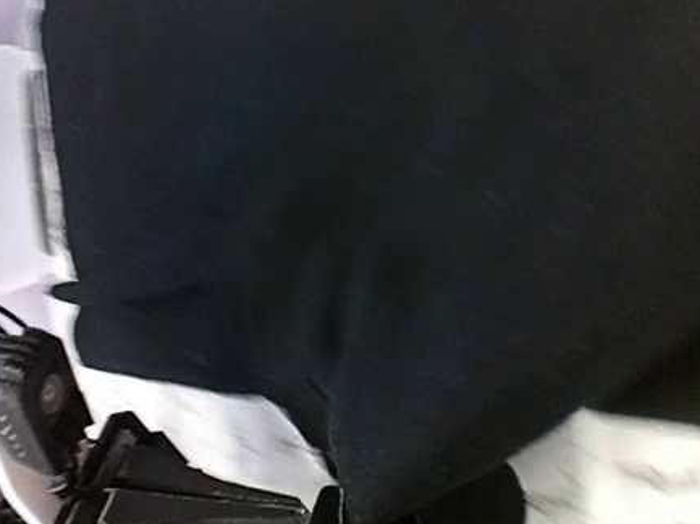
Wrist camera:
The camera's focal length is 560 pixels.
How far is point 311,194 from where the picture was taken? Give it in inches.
About 8 inches from the camera.
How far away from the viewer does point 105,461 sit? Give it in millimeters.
I'd say 215 millimeters.
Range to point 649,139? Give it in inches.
Around 4 inches.
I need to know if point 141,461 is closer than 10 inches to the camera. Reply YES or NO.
YES
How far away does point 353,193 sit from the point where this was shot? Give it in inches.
Looks like 7 inches.
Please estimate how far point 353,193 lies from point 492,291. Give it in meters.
Best guess: 0.06 meters.
